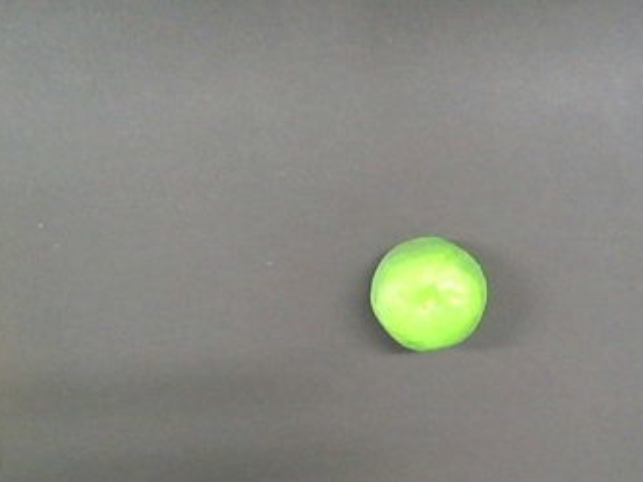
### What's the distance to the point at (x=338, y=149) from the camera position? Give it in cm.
52.8 cm

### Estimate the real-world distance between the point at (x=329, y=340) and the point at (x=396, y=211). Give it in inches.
4.2 in

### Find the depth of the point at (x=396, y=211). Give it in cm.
52.7 cm

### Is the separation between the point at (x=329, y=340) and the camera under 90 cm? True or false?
True

